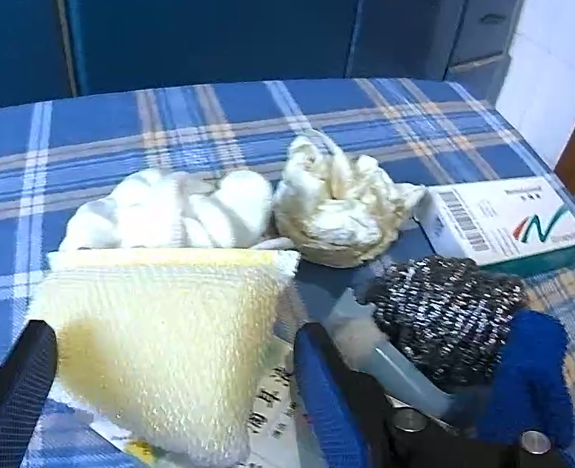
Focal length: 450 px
[INFO] nearest to cam (the spot at pixel (x=144, y=249)|the spot at pixel (x=133, y=317)): the spot at pixel (x=133, y=317)
[INFO] the spot at pixel (x=137, y=333) z distance from camera: 115 millimeters
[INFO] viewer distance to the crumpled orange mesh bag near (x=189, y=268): crumpled orange mesh bag not found
[INFO] depth reading for the yellow sponge near (x=168, y=341): 114 millimeters
